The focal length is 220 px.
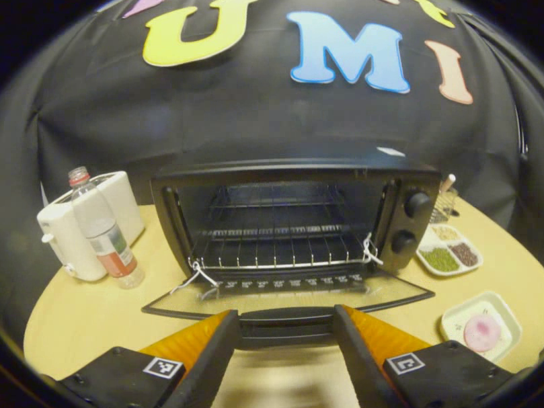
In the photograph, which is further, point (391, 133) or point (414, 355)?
point (391, 133)

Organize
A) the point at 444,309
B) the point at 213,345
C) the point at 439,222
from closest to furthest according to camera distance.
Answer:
the point at 213,345
the point at 444,309
the point at 439,222

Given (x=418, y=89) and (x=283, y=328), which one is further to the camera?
(x=418, y=89)

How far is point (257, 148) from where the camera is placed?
0.959 ft

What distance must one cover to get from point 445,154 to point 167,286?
85.4 centimetres

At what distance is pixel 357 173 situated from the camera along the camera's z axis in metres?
0.203

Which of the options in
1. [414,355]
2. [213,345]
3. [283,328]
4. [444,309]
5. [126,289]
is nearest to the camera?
[414,355]

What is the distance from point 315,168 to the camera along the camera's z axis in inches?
7.95

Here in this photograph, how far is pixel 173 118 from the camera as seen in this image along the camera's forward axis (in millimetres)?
472

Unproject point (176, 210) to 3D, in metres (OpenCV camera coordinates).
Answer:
(-0.111, 0.007, 0.232)

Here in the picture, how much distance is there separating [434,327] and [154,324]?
0.395 metres

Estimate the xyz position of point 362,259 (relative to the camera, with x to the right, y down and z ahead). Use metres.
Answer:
(0.136, 0.093, 0.291)

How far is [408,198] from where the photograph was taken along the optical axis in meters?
0.220

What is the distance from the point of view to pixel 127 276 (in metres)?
0.281

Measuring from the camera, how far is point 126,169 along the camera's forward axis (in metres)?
0.534

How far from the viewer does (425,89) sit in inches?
16.90

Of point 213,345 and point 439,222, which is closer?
point 213,345

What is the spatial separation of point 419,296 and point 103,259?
1.600ft

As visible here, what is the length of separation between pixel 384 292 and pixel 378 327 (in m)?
0.197

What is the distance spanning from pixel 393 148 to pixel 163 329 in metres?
0.692

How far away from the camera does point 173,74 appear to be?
1.335 feet

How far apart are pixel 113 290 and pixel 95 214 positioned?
0.570 feet

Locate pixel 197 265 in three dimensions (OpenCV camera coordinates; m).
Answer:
(-0.107, 0.097, 0.282)
